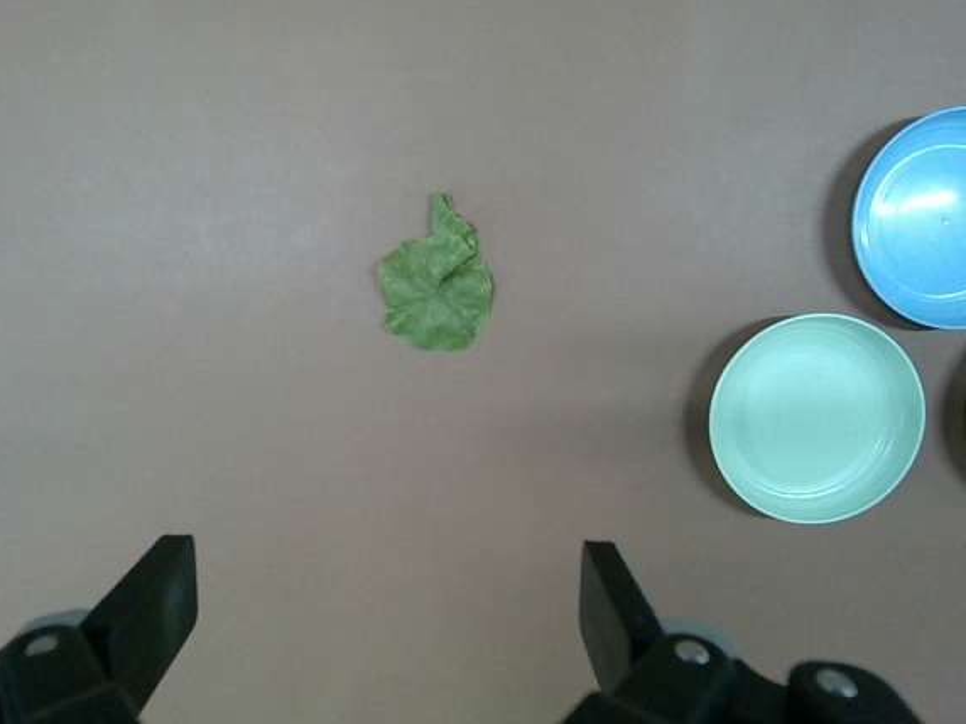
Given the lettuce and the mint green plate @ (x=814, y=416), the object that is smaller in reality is the lettuce.
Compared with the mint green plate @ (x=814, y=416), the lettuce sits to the left in the photo.
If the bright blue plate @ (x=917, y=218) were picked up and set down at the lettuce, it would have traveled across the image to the left.
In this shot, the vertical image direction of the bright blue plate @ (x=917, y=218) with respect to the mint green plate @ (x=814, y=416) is up.
